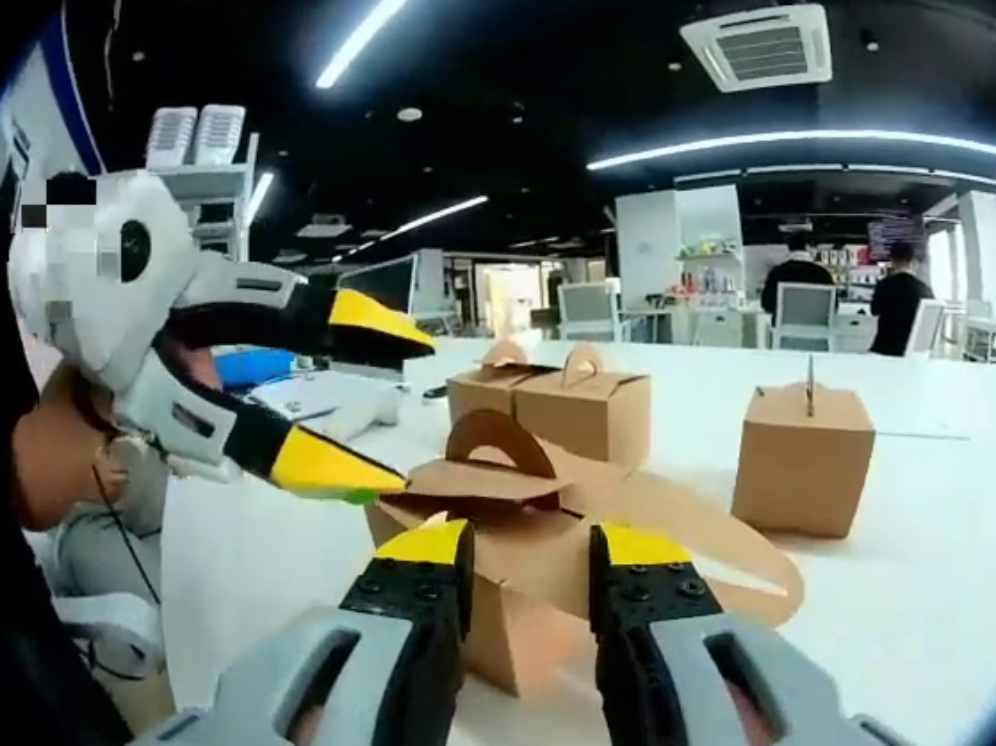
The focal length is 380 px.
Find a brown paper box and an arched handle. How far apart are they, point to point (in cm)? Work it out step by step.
Brown paper box: at (587, 408), depth ≈ 29.7 cm
Arched handle: at (483, 428), depth ≈ 16.8 cm
Gap across the image ≈ 6.8 cm
Depth gap = 29.7 - 16.8 = 12.9 cm
Total distance = √(gap across the image² + depth gap²) = √(6.8² + 12.9²) = 14.6 cm
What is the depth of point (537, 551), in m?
0.115
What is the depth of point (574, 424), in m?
0.306
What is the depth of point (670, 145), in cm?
329.3
